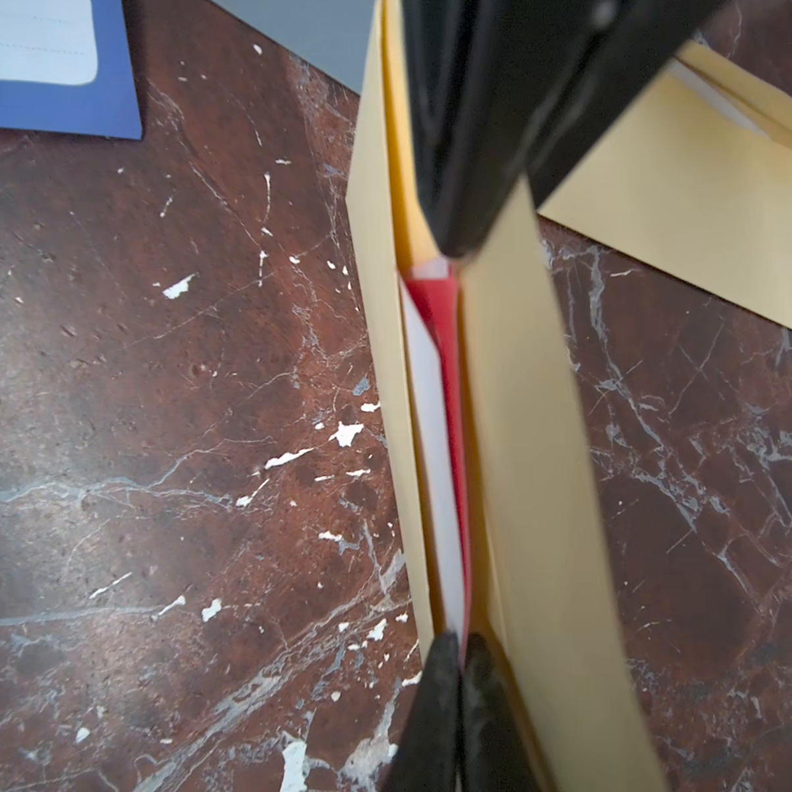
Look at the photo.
Left or right: where is the cream paper envelope @ x=717, y=199 relative to the jaws? Reply in plain English.
Right, that's it.
My camera shows the cream paper envelope @ x=717, y=199; should I move up or down in this frame to point straight at it? Reply in plain English.
Camera frame says up.
If we only count the gripper's forward direction, how far is the cream paper envelope @ x=717, y=199 from the fingertips in inches? A rough figure will do. Reply in plain English.
The cream paper envelope @ x=717, y=199: 9 inches.
